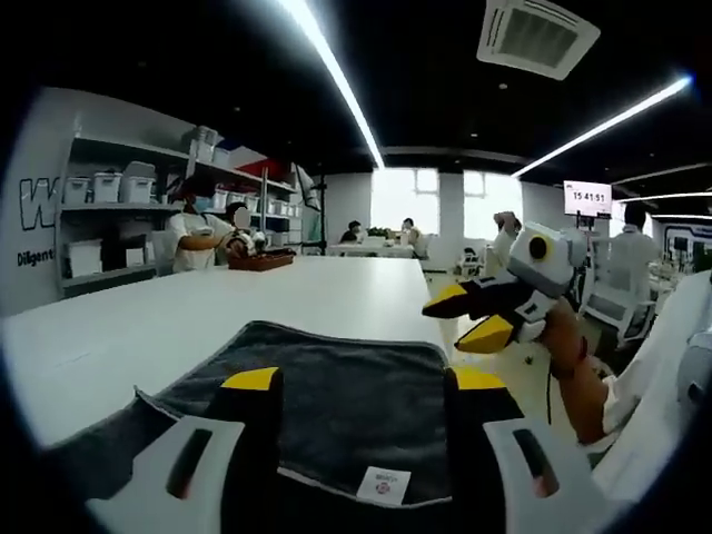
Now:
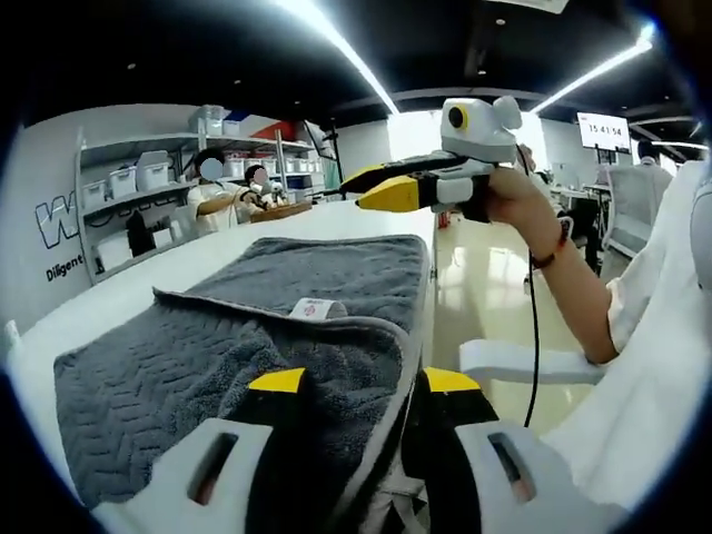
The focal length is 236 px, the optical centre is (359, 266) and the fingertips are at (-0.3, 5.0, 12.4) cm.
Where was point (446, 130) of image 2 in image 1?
[520, 254]
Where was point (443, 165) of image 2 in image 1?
[517, 296]
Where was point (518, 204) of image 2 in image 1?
[558, 327]
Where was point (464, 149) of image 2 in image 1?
[534, 280]
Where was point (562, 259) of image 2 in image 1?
[579, 370]
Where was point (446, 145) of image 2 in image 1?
[513, 267]
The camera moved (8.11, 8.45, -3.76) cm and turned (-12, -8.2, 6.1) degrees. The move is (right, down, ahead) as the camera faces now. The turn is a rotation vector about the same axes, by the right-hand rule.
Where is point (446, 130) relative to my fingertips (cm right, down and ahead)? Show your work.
Match in image 1: (520, 254)
Lens distortion: large, but it mostly cancels out here
Corrected for the turn = (520, 254) rotated by (12, 8.2, -6.1) degrees = (579, 176)
Shift in x = 579 - 446 = 133 px
Pixels from centre = 579 - 359 = 220 px
Depth = (focal length * move right - pixels from centre * move ahead) / shift = (236 * 8.11 - 220 * (-3.76)) / 133 = (1913.96 - (-827.2)) / 133 = 2741.16 / 133 = 20.6 cm
Right of the camera ~ 9.1 cm
Down from the camera ~ -14.2 cm
From the fingertips = (right, down, depth) - fingertips = (9.1, -14.2, 20.6) - (-0.3, 5.0, 12.4) = (9.4, -19.2, 8.2) cm
Would the fingertips close on that exact spot? no
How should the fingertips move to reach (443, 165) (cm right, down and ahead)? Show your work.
Match in image 1: (517, 296)
Lens distortion: too large to triangulate
Estimated depth ~ 22.2 cm
Right of the camera ~ 8.8 cm
Down from the camera ~ -10.7 cm
From the fingertips = (right, down, depth) - fingertips = (8.8, -10.7, 22.2) - (-0.3, 5.0, 12.4) = (9.1, -15.7, 9.8) cm
Would the fingertips close on that exact spot? no
